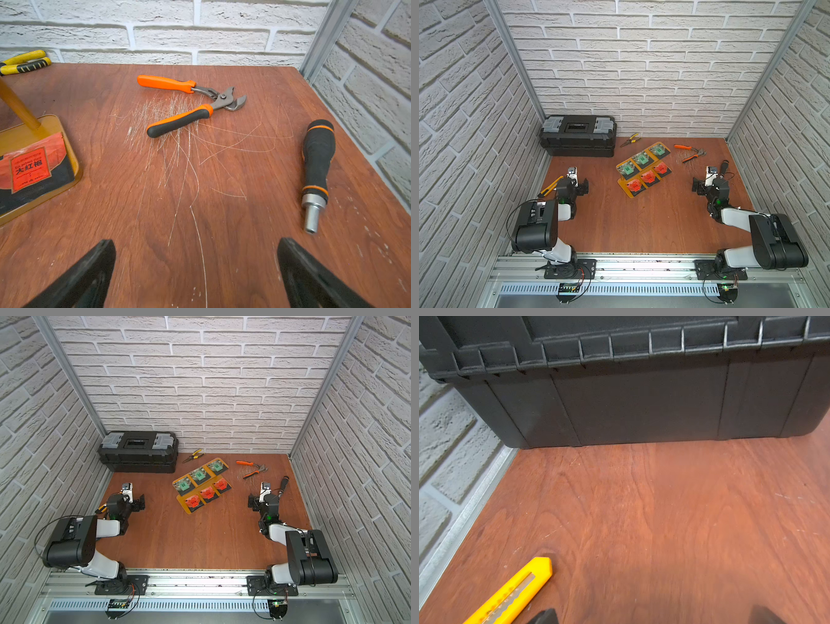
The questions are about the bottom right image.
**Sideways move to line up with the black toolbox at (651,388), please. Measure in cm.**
Left 0.3 cm.

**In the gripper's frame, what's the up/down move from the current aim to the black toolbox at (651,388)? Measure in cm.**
Up 8.6 cm.

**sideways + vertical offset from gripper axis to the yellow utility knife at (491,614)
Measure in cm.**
Left 12.5 cm, then down 5.8 cm.

